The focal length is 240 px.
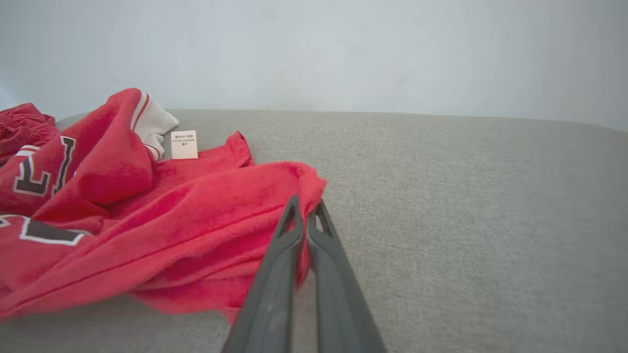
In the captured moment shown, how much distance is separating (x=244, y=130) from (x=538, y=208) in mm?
333

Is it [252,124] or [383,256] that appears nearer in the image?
[383,256]

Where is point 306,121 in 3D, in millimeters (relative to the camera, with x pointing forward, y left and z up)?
(349, 13, 107)

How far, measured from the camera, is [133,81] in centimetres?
63.9

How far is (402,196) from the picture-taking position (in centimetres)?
20.9

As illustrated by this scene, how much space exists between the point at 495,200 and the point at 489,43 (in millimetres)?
384

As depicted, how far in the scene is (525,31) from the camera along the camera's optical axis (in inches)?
15.35

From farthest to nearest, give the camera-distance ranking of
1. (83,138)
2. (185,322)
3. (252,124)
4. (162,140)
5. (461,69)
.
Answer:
(461,69) > (252,124) > (162,140) > (83,138) > (185,322)

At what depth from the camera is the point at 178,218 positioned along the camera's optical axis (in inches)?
5.80

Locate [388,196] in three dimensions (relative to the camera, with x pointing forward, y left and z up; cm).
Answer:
(21.1, -6.5, -0.1)

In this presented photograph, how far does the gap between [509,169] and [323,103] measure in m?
0.416

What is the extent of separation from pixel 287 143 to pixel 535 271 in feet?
0.837

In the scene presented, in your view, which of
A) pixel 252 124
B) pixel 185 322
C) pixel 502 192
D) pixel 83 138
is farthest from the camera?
pixel 252 124

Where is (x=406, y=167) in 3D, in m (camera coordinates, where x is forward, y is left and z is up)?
(0.240, -0.092, 0.028)

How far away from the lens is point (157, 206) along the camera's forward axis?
159 millimetres

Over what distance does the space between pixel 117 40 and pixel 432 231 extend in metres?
0.824

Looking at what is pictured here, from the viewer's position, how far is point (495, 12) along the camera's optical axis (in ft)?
1.268

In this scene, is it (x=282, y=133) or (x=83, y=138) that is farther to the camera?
(x=282, y=133)

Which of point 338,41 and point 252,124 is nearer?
point 252,124

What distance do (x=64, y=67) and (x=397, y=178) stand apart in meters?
0.992

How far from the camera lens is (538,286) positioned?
14.6cm

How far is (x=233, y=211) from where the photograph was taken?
0.512 feet

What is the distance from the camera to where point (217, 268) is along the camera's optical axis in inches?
5.78
